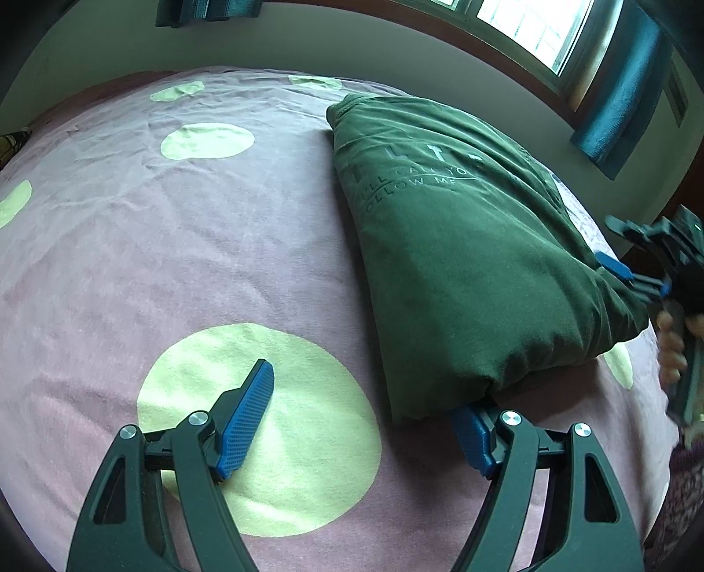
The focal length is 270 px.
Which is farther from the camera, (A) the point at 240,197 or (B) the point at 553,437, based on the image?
(A) the point at 240,197

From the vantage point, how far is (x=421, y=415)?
9.7cm

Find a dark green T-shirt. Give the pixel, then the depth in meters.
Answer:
(462, 246), 0.104 meters

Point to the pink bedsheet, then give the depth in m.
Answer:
[132, 264], 0.118 m

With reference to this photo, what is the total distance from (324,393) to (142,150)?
0.28 meters

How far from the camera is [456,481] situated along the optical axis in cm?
10.0

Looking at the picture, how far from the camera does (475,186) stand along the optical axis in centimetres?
13.1

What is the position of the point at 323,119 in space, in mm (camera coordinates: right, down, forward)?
(-41, -230, 300)

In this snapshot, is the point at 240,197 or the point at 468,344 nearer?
the point at 468,344

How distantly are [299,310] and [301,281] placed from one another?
0.064 ft

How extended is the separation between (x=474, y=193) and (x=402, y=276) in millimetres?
63

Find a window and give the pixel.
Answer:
(537, 26)

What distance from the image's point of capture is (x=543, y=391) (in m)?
0.14

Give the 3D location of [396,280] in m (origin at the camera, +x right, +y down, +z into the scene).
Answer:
(0.018, -0.006, 0.114)

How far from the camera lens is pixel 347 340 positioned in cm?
13.5

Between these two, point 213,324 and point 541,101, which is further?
point 541,101

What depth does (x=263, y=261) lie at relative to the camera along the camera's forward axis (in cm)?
14.9

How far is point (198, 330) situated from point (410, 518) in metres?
0.13

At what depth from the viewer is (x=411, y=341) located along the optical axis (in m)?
0.10

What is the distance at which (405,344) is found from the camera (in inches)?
4.04
